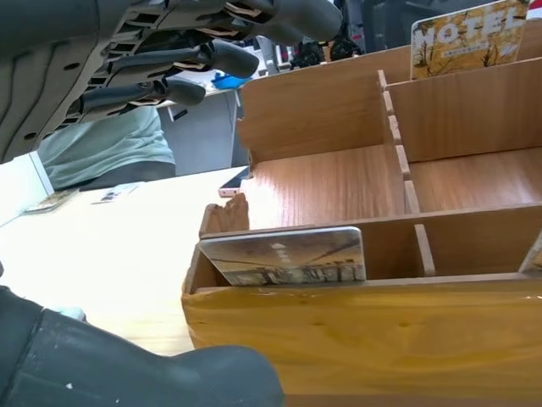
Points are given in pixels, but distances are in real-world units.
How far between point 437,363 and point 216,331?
3.35 inches

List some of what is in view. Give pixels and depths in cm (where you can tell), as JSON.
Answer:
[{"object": "yellow card", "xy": [469, 36]}, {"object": "wooden organizer box", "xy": [392, 331], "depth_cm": 13.6}]

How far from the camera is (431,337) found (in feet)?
0.44

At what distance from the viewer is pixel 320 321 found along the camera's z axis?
0.458 ft

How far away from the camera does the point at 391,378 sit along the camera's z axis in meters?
0.14

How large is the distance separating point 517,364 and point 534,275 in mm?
33

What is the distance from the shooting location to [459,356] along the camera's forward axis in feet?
0.45

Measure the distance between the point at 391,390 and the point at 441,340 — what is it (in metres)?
0.03

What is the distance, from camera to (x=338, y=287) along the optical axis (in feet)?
0.45

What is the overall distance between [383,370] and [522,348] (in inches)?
1.86

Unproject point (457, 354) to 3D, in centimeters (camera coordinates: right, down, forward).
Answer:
(6.7, 5.4, 13.6)

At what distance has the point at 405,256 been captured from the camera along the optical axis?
0.538 feet

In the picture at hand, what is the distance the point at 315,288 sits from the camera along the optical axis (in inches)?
5.45

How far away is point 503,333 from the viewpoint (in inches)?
5.14

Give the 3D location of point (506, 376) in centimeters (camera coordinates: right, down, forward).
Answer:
(8.4, 6.2, 13.6)
